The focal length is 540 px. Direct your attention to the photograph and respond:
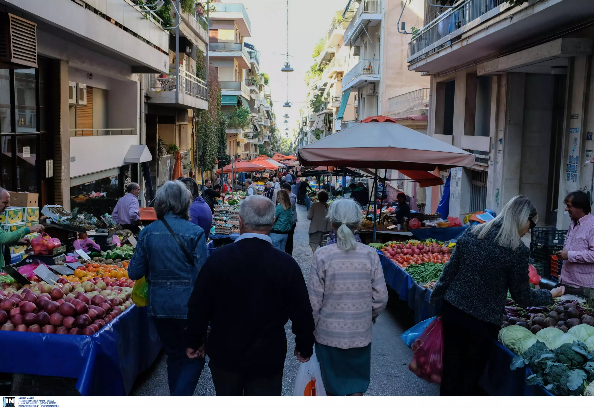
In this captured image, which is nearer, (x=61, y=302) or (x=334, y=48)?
(x=61, y=302)

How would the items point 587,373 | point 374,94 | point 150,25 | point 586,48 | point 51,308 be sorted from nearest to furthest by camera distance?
point 587,373
point 51,308
point 586,48
point 150,25
point 374,94

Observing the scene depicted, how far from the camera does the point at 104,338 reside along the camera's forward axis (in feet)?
14.1

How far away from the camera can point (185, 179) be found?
7258 millimetres

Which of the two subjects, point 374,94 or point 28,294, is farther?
point 374,94

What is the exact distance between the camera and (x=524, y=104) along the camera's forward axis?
13695 mm

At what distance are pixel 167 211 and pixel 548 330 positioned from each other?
315 centimetres

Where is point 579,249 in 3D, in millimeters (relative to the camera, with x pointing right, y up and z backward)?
(2937, -477, -5625)

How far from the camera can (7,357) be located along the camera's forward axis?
4207 mm

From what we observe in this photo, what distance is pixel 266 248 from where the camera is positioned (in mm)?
3143

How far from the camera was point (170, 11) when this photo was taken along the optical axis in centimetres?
1809

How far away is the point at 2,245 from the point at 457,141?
1466 centimetres

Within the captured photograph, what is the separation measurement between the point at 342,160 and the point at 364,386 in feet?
15.7

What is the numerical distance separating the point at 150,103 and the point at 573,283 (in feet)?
59.7

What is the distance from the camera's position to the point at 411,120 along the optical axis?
2322cm

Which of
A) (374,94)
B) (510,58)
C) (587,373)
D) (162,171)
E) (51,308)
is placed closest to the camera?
(587,373)

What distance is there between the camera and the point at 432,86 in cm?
2005

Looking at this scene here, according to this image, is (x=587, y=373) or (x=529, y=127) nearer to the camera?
(x=587, y=373)

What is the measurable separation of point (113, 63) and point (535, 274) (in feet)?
41.3

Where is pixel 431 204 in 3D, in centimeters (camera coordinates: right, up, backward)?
(539, -2, -2173)

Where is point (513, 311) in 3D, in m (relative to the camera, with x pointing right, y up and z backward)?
(2.00, -1.00, -5.00)

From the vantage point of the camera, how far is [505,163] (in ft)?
44.8

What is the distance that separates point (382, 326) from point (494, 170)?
27.8 ft
